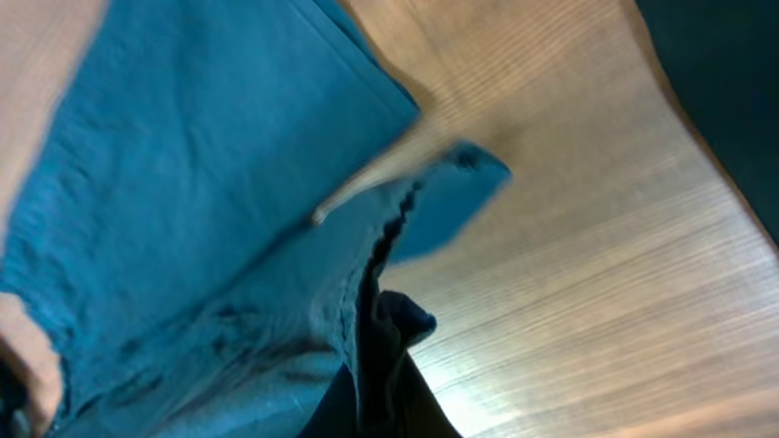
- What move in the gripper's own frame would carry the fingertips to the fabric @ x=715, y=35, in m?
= right: 0.17, up: 0.07, forward: 0.15
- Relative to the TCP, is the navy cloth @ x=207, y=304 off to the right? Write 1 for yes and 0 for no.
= 0
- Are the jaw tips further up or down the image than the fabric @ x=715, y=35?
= down
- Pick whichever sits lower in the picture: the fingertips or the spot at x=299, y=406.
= the spot at x=299, y=406
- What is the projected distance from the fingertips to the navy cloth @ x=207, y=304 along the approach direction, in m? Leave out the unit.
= 0.22
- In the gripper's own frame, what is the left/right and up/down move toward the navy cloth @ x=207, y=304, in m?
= left: 0.16, down: 0.15
